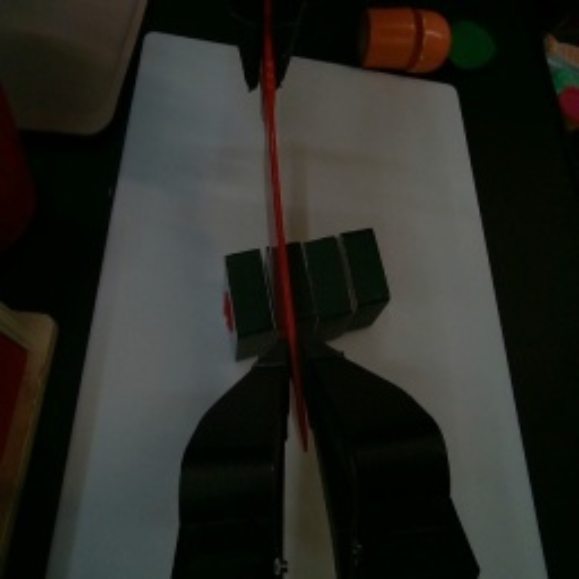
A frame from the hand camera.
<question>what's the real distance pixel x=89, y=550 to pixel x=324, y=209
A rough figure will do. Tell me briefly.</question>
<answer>The distance is about 0.18 metres.</answer>
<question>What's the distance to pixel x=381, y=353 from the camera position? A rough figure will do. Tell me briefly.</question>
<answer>0.19 metres, roughly.</answer>
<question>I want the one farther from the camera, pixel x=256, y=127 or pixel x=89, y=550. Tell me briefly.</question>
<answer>Pixel x=256, y=127 is the more distant one.</answer>
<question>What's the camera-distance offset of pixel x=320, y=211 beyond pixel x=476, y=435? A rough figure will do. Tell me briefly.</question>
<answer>0.03 metres, approximately.</answer>
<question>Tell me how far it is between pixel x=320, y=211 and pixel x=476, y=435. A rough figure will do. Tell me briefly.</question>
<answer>Roughly 0.13 metres in a straight line.</answer>
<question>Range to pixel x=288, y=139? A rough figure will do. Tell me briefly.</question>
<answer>0.24 metres, roughly.</answer>
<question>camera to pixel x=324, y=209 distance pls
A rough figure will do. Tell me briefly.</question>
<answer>0.22 metres or so.</answer>
